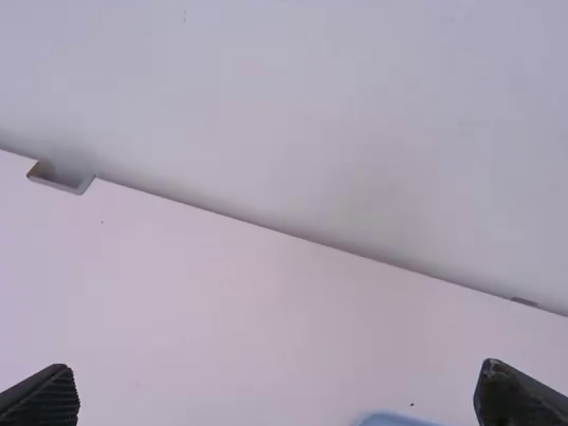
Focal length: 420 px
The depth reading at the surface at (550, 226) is four hundred forty-four millimetres.
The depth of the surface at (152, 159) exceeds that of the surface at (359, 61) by one hundred twelve millimetres.
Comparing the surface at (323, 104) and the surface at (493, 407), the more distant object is the surface at (323, 104).
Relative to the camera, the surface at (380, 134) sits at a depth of four hundred millimetres.
